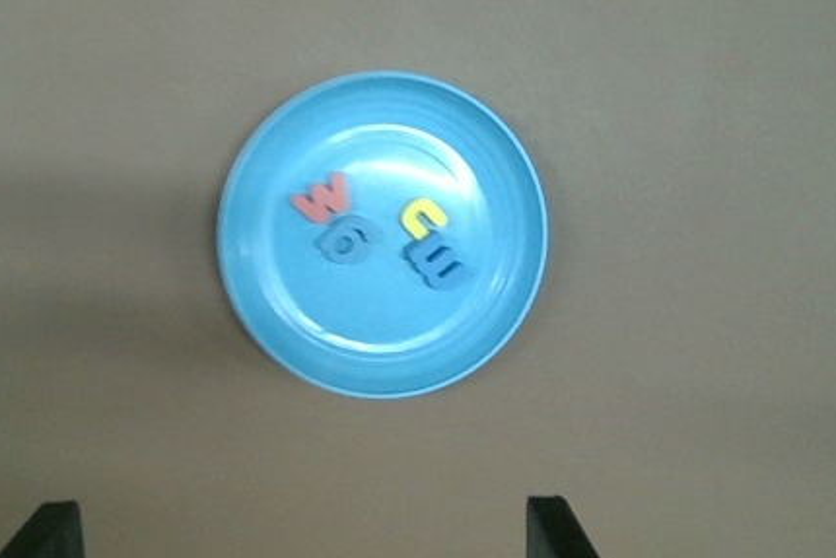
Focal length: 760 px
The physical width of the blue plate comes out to 0.20 meters.
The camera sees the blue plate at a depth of 0.47 meters.
